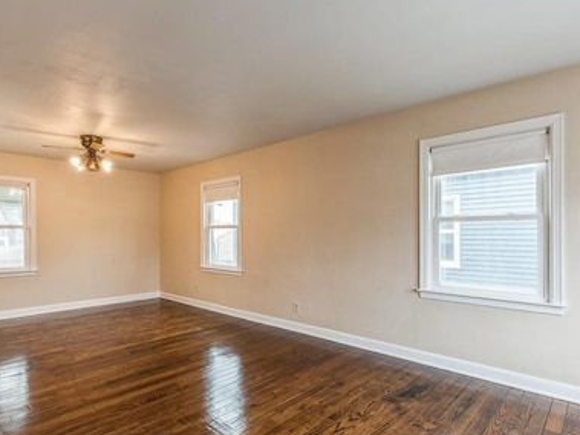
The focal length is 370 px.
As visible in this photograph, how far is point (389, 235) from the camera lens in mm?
4100

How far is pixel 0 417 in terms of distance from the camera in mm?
2237

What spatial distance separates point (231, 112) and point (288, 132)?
3.33ft

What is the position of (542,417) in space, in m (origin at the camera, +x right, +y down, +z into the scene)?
(1.73, 1.42, 2.84)

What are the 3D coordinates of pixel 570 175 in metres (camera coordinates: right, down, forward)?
(2.07, -0.30, 3.22)

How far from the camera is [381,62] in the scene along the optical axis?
296 cm

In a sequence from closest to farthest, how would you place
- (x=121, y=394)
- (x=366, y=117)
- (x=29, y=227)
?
(x=121, y=394)
(x=366, y=117)
(x=29, y=227)

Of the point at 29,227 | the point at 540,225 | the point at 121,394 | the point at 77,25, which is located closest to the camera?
the point at 77,25

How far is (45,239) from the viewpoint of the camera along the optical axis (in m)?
5.34

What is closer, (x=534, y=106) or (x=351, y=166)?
(x=534, y=106)

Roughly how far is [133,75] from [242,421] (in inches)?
106

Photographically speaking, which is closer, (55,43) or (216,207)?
(55,43)

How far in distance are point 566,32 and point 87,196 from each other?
609cm

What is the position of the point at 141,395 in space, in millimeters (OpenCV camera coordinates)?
(-1174, 1397, 2705)

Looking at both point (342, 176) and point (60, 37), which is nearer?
point (60, 37)

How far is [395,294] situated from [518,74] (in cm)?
217

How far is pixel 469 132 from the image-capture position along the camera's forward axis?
3656 mm

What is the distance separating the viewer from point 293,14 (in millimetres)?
2266

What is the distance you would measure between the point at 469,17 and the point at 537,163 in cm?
149

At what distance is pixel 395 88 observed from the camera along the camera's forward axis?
11.4 ft

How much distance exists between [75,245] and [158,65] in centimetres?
425

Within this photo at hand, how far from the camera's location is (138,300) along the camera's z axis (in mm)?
6429

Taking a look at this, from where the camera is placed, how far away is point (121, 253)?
20.7 ft
